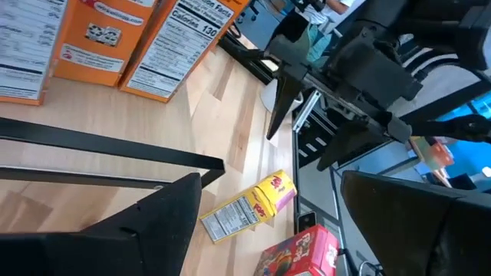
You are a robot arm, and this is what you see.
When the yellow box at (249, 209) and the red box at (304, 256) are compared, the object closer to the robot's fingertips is the yellow box.
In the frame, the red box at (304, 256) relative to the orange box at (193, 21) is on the right.
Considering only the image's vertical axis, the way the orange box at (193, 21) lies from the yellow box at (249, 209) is up.
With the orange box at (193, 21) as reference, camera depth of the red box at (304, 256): farther.
